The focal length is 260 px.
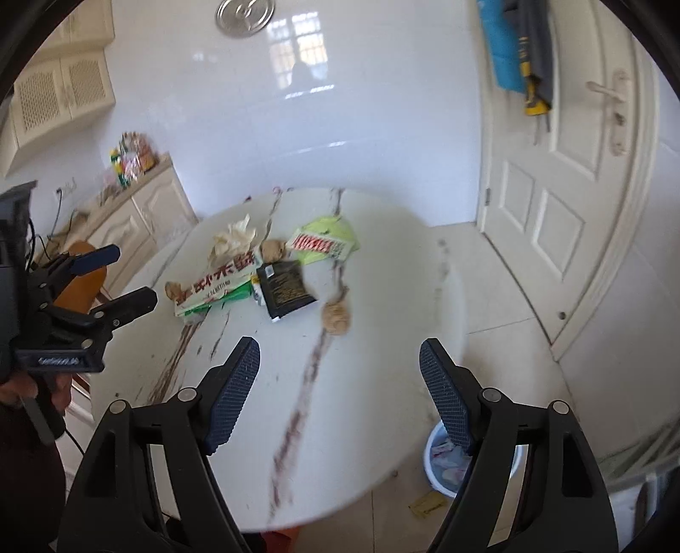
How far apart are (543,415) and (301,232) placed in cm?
31.6

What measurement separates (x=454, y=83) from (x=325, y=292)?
1209mm

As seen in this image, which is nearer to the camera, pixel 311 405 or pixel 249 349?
pixel 249 349

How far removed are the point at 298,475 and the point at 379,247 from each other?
24.6 centimetres

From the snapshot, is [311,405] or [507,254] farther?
[507,254]

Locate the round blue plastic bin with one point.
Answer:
[438,468]

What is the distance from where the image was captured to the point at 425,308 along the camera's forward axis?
0.720 ft

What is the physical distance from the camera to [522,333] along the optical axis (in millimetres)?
820

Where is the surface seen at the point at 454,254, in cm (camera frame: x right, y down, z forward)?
(57.8, -10.5, 121.9)

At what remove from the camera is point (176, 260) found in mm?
388

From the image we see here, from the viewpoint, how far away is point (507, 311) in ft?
2.98

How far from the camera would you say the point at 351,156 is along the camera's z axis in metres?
1.15

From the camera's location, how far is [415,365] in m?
0.18

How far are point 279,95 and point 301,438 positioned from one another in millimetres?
1221

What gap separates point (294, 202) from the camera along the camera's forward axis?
45.1 cm

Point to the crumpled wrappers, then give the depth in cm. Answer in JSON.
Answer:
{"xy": [272, 272], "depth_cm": 28.0}

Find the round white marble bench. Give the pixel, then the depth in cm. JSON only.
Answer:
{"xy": [361, 383], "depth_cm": 17.8}

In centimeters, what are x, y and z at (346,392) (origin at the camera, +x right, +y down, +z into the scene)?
(0.6, 8.4, 17.5)

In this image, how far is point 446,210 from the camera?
4.358 feet

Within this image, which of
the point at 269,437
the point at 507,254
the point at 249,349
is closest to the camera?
the point at 249,349

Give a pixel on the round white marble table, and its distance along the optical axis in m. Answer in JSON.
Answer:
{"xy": [374, 409], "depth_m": 0.160}
